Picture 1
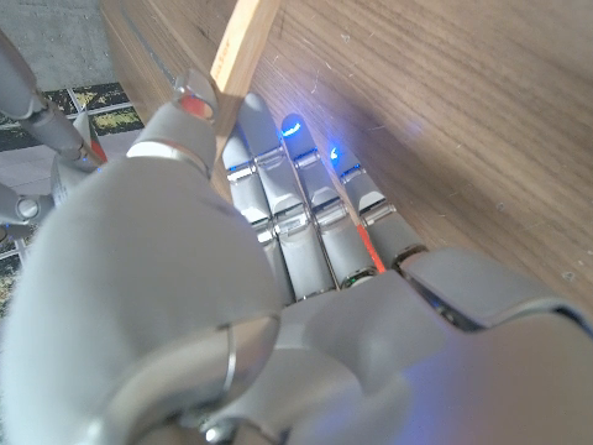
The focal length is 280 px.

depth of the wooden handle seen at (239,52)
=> 4.7 inches
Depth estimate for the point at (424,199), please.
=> 7.4 inches
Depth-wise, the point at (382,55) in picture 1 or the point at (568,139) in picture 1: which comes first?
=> The point at (568,139) in picture 1
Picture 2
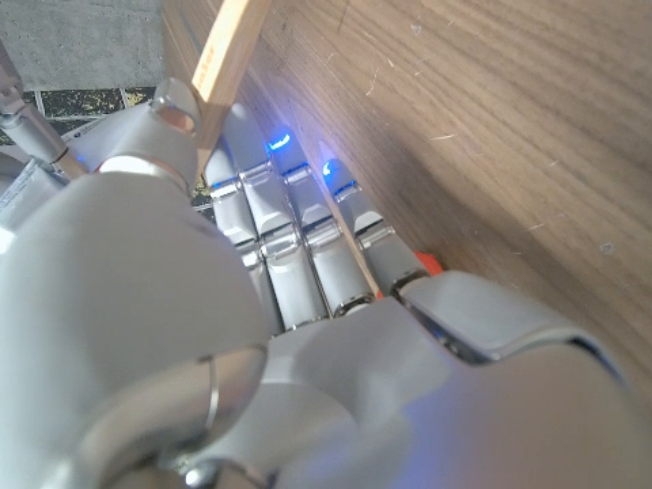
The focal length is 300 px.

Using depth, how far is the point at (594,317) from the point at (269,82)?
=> 13.7 inches
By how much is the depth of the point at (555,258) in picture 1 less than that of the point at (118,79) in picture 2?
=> 27.0 inches
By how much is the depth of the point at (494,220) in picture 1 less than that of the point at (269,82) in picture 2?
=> 7.9 inches
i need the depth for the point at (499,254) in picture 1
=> 6.3 inches
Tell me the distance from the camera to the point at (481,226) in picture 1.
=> 6.5 inches
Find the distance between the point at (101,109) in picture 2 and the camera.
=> 30.3 inches
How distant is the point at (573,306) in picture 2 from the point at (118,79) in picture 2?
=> 42.4 inches
